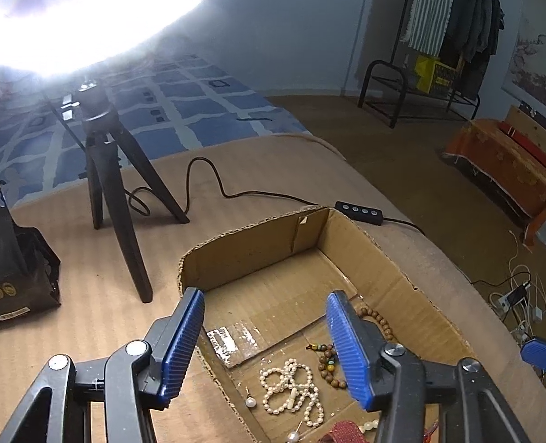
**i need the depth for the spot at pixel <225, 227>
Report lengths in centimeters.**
roughly 33.1 centimeters

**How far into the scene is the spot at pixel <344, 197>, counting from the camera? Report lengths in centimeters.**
roughly 40.3 centimeters

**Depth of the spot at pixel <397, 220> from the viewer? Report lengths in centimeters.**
roughly 36.6 centimeters

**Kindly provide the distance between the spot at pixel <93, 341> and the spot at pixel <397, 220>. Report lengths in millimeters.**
roughly 397 millimeters

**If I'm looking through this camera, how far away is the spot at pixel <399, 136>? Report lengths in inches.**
roughly 58.6 inches

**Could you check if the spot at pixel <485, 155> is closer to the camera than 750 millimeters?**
no

